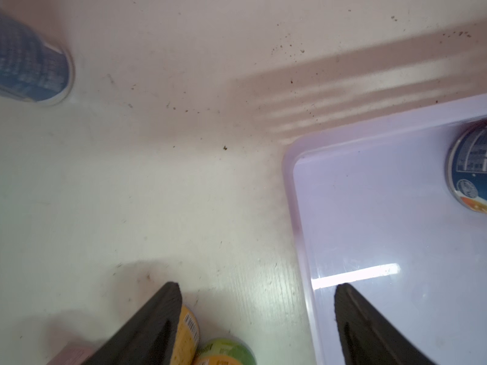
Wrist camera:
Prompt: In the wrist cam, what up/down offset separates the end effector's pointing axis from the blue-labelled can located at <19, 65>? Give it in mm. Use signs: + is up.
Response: 91

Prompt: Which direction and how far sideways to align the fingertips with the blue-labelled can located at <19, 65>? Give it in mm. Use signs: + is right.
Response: -187

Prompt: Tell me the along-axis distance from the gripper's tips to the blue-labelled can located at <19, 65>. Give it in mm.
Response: 120

